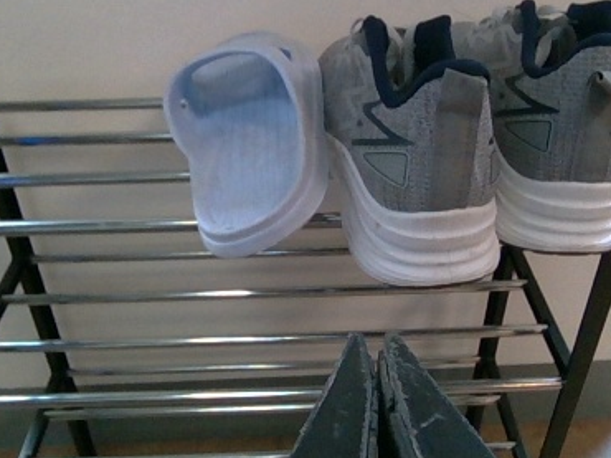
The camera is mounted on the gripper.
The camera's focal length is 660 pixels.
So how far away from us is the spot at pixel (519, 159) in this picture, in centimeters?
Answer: Around 35.0 cm
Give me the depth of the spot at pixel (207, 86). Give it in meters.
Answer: Around 0.463 m
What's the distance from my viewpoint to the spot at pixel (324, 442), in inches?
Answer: Around 3.0 in
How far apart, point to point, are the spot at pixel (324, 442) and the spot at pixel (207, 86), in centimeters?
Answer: Around 41.3 cm
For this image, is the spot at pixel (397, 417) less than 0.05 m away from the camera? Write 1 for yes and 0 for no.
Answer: 0
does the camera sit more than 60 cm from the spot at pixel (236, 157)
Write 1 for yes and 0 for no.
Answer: 0
